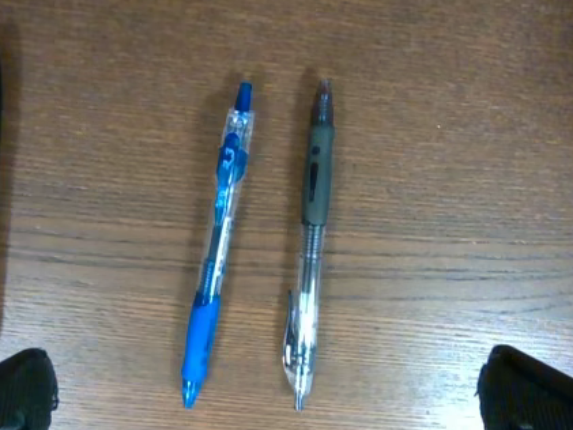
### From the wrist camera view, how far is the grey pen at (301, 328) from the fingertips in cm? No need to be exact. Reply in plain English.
About 10 cm.

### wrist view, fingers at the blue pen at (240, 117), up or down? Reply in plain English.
Shift up.

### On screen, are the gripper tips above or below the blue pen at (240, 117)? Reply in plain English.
In the photo, the gripper tips are below the blue pen at (240, 117).

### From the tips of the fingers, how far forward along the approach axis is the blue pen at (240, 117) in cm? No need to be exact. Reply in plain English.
Approximately 10 cm.

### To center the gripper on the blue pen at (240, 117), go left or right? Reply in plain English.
Hmm, left.

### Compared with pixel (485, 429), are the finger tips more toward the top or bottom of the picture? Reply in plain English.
The finger tips are closer to the top edge than pixel (485, 429).

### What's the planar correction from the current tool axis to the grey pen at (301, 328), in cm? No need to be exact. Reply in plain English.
Go 1 cm right and 6 cm down.

